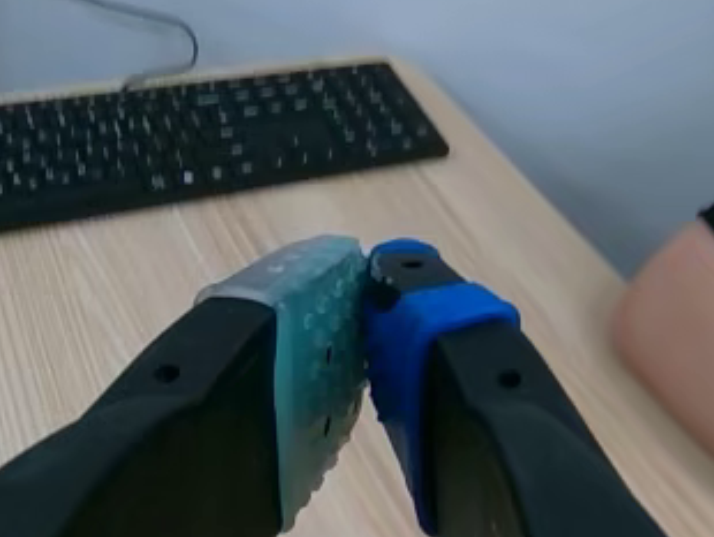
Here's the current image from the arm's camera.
- estimated 3D distance, the spot at (199, 49) to the spot at (535, 425): 77.2 cm
- camera depth of the spot at (689, 91): 70.3 cm
- the spot at (535, 425) distance from lens: 8.1 cm
- measured depth of the spot at (556, 79): 73.0 cm
